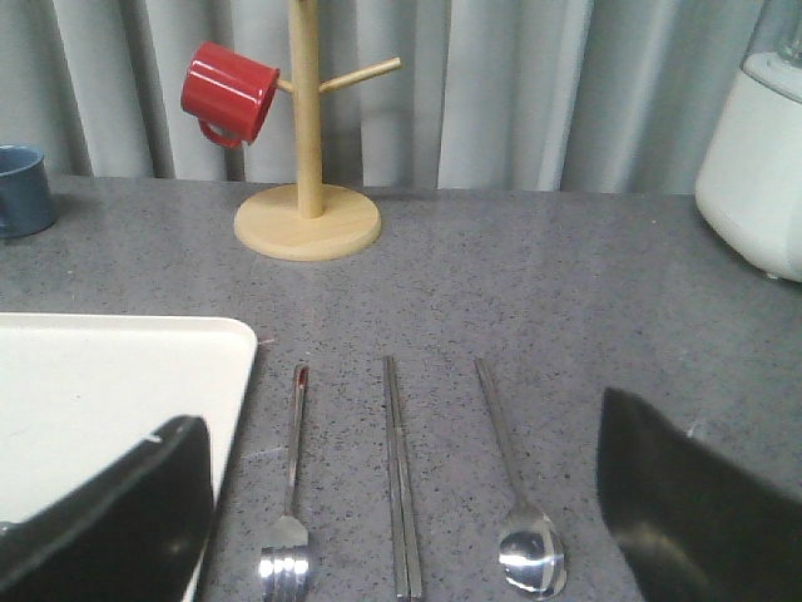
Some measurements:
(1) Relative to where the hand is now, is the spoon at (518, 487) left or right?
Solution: right
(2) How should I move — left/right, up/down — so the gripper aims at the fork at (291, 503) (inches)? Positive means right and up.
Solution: -2.6, -6.8
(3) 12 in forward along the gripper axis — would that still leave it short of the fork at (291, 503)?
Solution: No
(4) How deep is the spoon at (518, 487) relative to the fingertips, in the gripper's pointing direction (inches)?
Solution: 8.3
